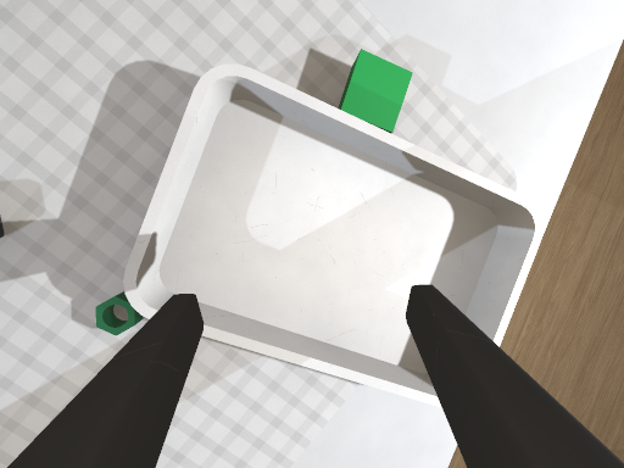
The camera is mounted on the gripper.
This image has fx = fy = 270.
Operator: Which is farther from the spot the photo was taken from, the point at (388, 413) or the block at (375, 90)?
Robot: The point at (388, 413).
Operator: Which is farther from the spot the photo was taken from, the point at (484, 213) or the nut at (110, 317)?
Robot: The point at (484, 213).
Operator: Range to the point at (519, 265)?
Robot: Approximately 16.0 cm.
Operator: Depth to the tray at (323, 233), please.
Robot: Approximately 16.8 cm.
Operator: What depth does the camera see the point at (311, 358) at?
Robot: Approximately 14.4 cm.
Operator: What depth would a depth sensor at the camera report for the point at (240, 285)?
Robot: Approximately 16.2 cm.
